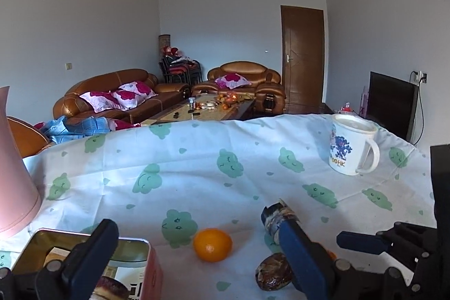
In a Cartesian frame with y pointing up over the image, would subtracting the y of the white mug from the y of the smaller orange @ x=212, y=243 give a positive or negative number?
negative
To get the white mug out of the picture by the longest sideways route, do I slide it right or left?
left
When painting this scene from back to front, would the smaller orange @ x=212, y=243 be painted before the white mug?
no
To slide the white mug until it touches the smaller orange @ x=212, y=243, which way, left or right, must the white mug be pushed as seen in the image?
left
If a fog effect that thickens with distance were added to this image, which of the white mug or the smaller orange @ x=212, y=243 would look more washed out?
the white mug
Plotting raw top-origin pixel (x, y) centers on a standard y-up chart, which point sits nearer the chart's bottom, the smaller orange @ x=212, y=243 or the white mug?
the white mug
